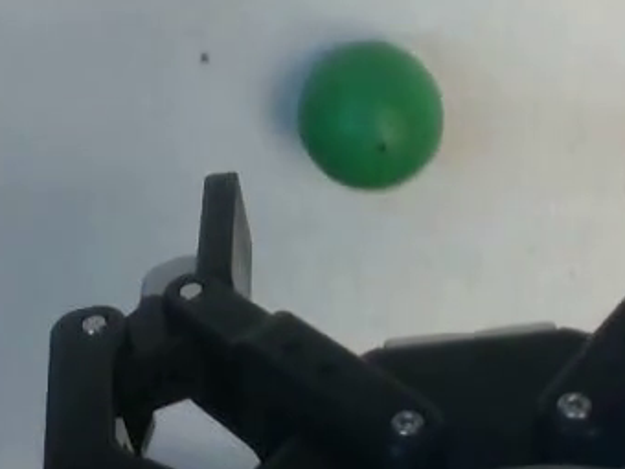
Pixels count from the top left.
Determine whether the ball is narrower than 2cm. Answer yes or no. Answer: No.
